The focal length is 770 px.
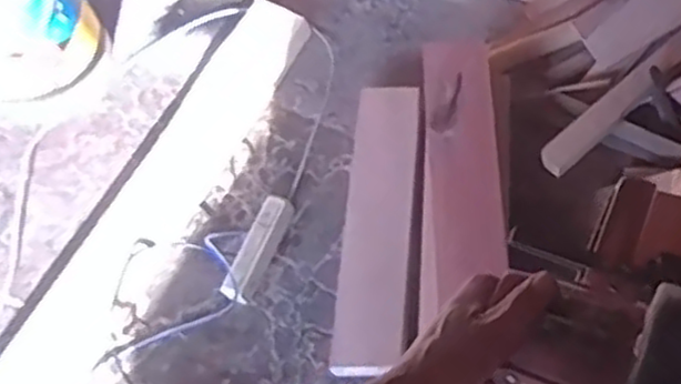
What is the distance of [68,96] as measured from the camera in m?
1.745

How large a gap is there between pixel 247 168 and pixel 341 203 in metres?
0.214

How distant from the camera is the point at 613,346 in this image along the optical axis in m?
0.510

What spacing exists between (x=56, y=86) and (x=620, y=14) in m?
1.128

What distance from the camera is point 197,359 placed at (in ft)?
4.807

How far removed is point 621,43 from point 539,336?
1079 millimetres

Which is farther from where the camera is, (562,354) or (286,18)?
(286,18)

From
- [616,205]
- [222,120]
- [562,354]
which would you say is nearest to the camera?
[562,354]

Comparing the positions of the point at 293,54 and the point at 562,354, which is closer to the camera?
the point at 562,354

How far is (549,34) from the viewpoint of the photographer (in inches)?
59.24

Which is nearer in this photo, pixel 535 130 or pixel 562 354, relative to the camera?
pixel 562 354

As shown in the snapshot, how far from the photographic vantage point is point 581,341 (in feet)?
1.692

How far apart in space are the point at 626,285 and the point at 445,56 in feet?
2.854

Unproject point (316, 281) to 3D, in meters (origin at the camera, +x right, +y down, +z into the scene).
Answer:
(-0.034, 0.166, 1.486)

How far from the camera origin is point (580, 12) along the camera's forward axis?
1487 mm

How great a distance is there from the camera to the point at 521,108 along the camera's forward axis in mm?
1514

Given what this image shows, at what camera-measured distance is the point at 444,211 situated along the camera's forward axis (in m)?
1.340

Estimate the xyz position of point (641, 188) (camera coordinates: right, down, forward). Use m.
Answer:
(0.283, -0.004, 0.683)

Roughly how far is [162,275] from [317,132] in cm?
39.3

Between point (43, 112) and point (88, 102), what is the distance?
0.085 m

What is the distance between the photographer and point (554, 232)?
148.1cm

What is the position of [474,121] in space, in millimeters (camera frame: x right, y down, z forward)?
(238, -125, 1341)

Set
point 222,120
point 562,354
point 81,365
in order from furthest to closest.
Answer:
1. point 222,120
2. point 81,365
3. point 562,354
